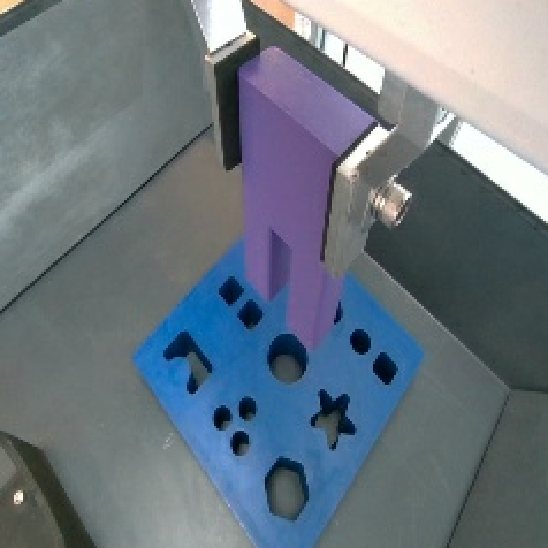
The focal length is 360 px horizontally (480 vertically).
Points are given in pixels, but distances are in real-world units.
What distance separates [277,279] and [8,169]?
428mm

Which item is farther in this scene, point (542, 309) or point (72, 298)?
point (72, 298)

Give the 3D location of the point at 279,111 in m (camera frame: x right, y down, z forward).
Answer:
(0.002, -0.043, 0.126)

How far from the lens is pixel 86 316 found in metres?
0.454

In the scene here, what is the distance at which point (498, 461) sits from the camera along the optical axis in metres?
0.387

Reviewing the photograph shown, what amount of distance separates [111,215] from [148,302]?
127mm

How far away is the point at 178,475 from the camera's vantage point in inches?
15.26

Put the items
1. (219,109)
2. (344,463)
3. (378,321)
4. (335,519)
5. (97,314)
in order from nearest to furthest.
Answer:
(219,109)
(344,463)
(335,519)
(378,321)
(97,314)

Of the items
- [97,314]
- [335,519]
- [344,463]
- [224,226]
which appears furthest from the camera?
[224,226]

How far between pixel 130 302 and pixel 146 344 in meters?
0.092

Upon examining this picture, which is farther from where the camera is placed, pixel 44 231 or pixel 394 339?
pixel 44 231

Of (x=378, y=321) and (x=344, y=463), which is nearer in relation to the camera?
(x=344, y=463)

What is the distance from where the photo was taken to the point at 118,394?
0.418m

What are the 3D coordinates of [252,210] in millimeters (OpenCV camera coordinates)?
(-11, -23, 173)

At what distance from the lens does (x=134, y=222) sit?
51.1 cm

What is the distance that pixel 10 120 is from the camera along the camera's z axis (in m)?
0.443

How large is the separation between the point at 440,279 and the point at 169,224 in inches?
14.40

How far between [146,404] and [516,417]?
422mm

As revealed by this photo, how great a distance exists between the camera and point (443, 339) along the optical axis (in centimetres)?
45.6

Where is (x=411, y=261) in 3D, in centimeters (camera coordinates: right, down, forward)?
(17.5, -1.2, 46.1)

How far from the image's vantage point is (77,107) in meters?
0.480

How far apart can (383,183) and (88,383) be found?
42.0 centimetres

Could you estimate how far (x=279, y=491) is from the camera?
1.251ft
